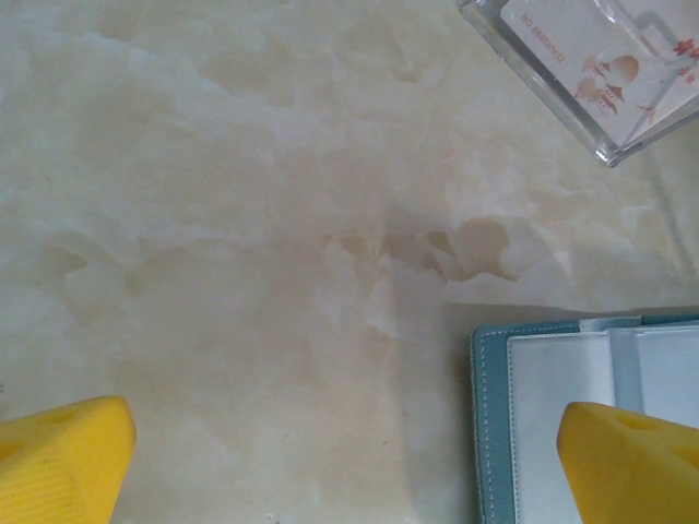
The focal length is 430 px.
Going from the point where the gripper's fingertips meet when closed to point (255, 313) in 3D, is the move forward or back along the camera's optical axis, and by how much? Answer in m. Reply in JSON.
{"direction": "forward", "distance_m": 0.055}

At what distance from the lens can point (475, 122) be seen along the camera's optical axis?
0.617 feet

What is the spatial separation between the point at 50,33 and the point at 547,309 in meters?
0.21

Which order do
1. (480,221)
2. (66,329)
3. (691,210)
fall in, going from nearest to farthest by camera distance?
(66,329), (480,221), (691,210)

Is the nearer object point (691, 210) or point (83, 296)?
point (83, 296)

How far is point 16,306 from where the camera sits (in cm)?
12.8

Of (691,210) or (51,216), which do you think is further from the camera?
(691,210)

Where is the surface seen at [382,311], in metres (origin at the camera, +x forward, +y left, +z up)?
(0.164, -0.015, -0.017)

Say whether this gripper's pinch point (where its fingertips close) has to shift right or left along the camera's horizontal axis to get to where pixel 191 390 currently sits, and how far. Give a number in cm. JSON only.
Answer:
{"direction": "left", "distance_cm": 5.0}

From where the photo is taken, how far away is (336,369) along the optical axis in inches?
6.12

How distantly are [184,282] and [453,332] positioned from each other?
0.10 metres

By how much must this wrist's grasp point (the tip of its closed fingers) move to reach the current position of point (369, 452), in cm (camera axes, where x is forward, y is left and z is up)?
(6.2, -0.9, -3.4)

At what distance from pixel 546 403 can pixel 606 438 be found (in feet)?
0.32

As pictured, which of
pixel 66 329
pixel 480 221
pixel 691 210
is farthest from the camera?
pixel 691 210

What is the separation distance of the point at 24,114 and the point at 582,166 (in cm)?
22.7

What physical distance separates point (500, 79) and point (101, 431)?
0.20m

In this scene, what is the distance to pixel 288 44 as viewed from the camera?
6.49 inches

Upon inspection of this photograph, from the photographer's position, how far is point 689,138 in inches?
9.13

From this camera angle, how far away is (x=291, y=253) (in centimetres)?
15.5

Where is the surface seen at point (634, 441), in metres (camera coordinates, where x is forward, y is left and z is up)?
(0.072, -0.049, -0.030)

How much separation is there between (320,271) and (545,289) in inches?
4.05

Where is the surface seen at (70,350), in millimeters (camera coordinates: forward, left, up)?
(130, 83, -26)

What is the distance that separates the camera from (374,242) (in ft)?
0.55

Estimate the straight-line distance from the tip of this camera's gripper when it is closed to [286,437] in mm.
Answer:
62

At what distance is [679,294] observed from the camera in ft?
0.71

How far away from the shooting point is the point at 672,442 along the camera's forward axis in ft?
0.23

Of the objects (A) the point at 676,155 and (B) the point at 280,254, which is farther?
(A) the point at 676,155
